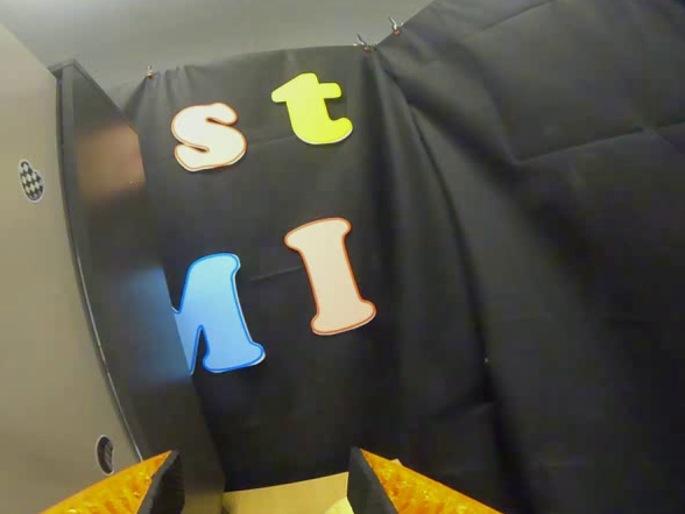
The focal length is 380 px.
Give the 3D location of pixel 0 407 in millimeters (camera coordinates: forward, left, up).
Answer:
(139, 209, -102)

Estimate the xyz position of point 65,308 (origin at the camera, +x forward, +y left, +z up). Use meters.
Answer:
(0.269, 0.251, -0.047)

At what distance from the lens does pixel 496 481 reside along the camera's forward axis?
2.359 ft

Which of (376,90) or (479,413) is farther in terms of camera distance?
(376,90)

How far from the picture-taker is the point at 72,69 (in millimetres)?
318

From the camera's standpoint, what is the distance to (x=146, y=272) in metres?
0.514

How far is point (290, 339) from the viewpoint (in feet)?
2.705

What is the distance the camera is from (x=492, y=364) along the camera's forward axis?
29.07 inches

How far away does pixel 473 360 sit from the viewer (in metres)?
0.791

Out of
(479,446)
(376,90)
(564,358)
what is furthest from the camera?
(376,90)

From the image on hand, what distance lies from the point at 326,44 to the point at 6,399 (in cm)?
124.0

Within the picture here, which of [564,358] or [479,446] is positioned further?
[479,446]

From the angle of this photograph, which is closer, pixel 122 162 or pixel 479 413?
pixel 122 162

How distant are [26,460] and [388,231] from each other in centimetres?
86.4

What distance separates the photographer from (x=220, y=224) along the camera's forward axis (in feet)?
2.702

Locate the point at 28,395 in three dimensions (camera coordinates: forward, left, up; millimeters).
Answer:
(175, 218, -107)

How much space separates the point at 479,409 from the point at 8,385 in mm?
899

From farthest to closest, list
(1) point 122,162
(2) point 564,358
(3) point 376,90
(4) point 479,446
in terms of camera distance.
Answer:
(3) point 376,90, (4) point 479,446, (2) point 564,358, (1) point 122,162

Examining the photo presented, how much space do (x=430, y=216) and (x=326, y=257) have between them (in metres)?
0.271

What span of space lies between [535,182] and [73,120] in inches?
29.88

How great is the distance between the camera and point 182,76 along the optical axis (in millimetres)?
872

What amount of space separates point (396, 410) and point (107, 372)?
72.8 cm

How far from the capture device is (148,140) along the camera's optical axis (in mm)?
804
